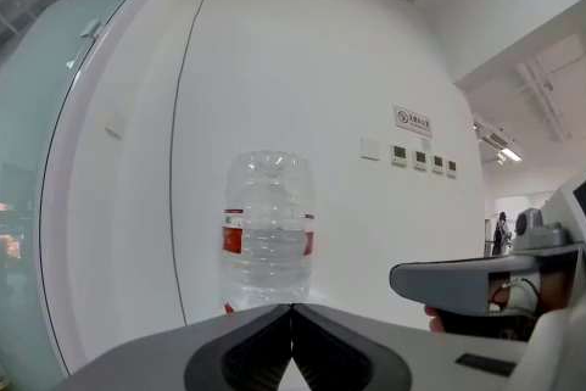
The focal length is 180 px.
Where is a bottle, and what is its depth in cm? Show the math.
Position in the image: (267, 234)
Endpoints: (222, 230), (312, 233)
Size in the image = √((312 - 222)² + (233 - 230)²) = 90 px
Real size ≈ 22.0 cm
Depth = focal length × real size / size in the image = 180 × 22.0 / 90 = 44.0 cm
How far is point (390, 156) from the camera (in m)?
0.76
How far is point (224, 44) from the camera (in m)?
0.64
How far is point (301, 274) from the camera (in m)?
0.44
